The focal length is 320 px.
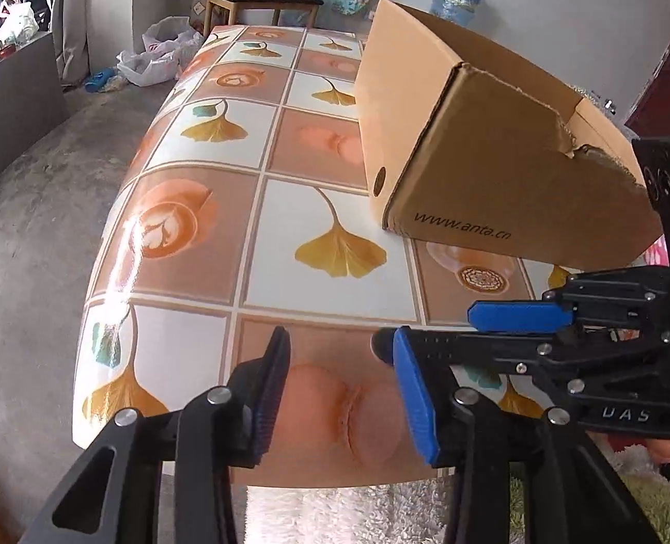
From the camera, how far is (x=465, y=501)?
45 mm

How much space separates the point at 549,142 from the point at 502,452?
0.14 metres

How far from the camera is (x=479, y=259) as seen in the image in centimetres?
19.8

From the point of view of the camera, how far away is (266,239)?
0.16 metres

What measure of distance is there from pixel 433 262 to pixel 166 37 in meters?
1.58

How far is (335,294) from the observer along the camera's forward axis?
157 millimetres

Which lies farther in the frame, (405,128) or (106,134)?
(106,134)

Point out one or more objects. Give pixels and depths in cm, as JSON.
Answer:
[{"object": "counter", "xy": [286, 223], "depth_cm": 17.4}]

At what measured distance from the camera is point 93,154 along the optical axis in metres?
0.73

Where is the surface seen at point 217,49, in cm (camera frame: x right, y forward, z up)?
(-15.6, 32.2, 29.1)

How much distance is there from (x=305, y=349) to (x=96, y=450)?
9.8 cm

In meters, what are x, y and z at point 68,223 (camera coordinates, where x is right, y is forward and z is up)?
(-0.694, 0.603, 0.118)

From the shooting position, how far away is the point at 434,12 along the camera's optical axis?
1212 mm

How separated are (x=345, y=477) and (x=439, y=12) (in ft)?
6.18

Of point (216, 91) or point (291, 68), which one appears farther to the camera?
point (291, 68)

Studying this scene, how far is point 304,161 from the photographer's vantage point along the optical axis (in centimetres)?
20.8

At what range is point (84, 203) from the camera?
0.65 metres

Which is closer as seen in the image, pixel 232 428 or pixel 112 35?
pixel 232 428
